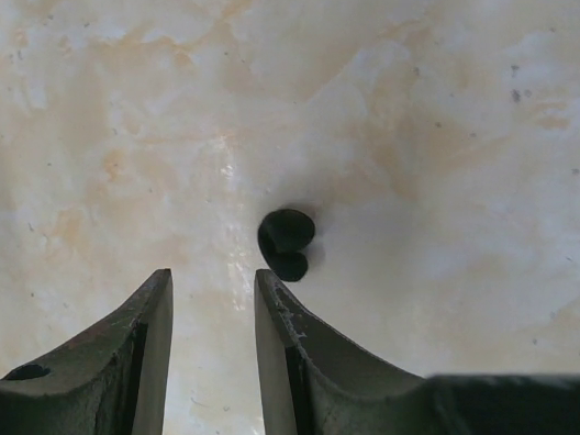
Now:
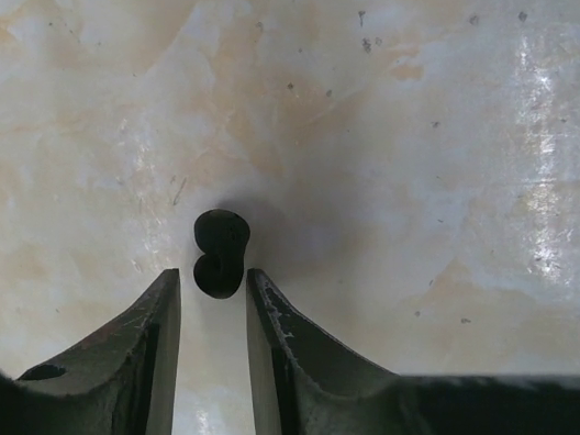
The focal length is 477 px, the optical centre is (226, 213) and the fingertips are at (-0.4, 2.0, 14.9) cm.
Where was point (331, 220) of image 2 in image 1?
[459, 246]
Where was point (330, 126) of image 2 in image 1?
[470, 163]
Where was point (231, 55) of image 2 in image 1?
[385, 93]
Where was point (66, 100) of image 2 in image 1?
[229, 118]
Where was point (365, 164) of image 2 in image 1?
[499, 200]
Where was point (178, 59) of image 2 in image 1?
[336, 93]
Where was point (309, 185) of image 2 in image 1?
[443, 212]
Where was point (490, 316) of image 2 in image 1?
out of view
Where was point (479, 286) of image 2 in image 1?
out of view
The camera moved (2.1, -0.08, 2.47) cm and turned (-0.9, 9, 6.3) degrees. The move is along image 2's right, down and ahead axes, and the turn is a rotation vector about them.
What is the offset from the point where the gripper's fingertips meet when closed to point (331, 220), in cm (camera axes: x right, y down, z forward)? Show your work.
In image 1: (459, 246)
Lens distortion: small
With the camera's turn undone = (459, 246) rotated by (0.9, -9, -6.3) degrees = (374, 216)
Parallax in x = 374 - 331 = 43 px
Pixels from centre = 374 - 226 = 148 px
Depth = (focal length × move right - pixels from centre × move ahead) / parallax = (477 × 2.1 - 148 × 2.47) / 43 = (1001.7 - 365.56) / 43 = 636.14 / 43 = 14.8 cm
Right of the camera = (x - centre x) × depth / focal length = (331 - 226) × 14.8 / 477 = 3.3 cm
Down from the camera = (y - centre y) × depth / focal length = (220 - 213) × 14.8 / 477 = 0.2 cm
Offset = (right, down, depth) - fingertips = (3.3, 0.2, 14.8) - (-0.4, 2.0, 14.9) = (3.7, -1.8, -0.1) cm
Between the fingers? maybe
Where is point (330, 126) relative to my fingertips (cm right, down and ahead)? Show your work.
In image 1: (470, 163)
Lens distortion: small
With the camera's turn undone = (470, 163) rotated by (0.9, -9, -6.3) degrees = (376, 138)
Parallax in x = 376 - 330 = 46 px
Pixels from centre = 376 - 226 = 150 px
Depth = (focal length × move right - pixels from centre × move ahead) / parallax = (477 × 2.1 - 150 × 2.47) / 46 = (1001.7 - 370.5) / 46 = 631.2 / 46 = 13.7 cm
Right of the camera = (x - centre x) × depth / focal length = (330 - 226) × 13.7 / 477 = 3.0 cm
Down from the camera = (y - centre y) × depth / focal length = (126 - 213) × 13.7 / 477 = -2.5 cm
Offset = (right, down, depth) - fingertips = (3.0, -2.5, 13.7) - (-0.4, 2.0, 14.9) = (3.4, -4.5, -1.2) cm
Between the fingers? no
